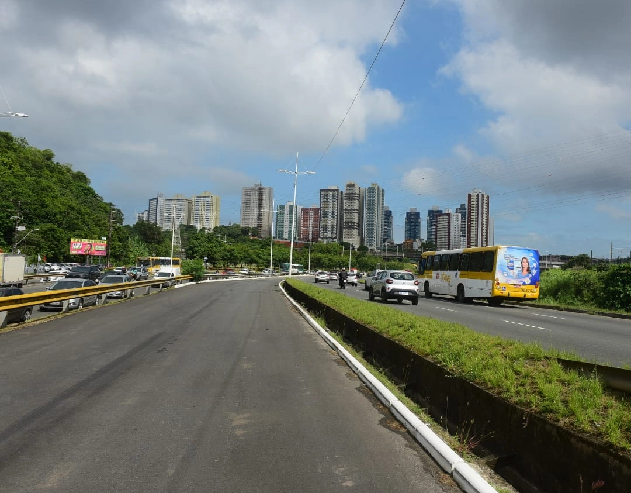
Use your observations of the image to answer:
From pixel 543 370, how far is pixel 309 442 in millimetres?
2621

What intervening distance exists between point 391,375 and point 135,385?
4176mm

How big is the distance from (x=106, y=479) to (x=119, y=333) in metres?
9.85

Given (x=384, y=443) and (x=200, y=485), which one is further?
(x=384, y=443)

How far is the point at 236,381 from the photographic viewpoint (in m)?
8.19

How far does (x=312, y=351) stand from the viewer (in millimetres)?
11484

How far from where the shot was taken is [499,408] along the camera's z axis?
4.76m

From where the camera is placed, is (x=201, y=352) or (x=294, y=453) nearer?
(x=294, y=453)

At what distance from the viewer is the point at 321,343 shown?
13.0 meters

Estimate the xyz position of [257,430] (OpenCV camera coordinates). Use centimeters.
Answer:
(-66, 209, 572)

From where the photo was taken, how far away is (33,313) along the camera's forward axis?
19094mm

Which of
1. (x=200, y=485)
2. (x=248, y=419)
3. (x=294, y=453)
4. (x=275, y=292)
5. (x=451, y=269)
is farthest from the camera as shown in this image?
(x=275, y=292)

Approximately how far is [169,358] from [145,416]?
13.2 ft

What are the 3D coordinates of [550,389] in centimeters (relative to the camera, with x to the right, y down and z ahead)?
(219, 133, 467)

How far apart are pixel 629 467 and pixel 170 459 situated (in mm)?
3770

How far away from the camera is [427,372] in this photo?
6738 millimetres

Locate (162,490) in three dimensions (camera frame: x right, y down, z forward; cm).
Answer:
(-125, 199, 410)

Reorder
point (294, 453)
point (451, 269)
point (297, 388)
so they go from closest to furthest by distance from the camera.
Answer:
point (294, 453)
point (297, 388)
point (451, 269)

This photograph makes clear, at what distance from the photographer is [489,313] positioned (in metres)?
22.2

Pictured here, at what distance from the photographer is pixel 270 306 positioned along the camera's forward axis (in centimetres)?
2461

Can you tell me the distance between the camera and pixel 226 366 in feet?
30.9

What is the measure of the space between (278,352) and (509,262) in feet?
61.8

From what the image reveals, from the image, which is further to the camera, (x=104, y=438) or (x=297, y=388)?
(x=297, y=388)
